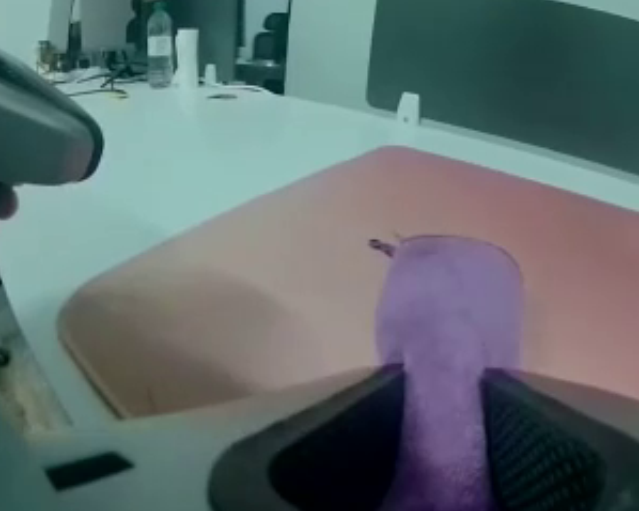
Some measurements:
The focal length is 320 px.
The actual distance between the cloth at 449,373 and the surface at 437,347 is close to 1.0 cm.
The actual distance between the surface at 206,176 and the surface at 261,304 is close to 19.6 cm.
The actual distance between the surface at 407,328 and the surface at 246,43 is close to 231.8 cm.
The actual distance between the surface at 240,206 and the surface at 353,16 is close to 80.6 cm.
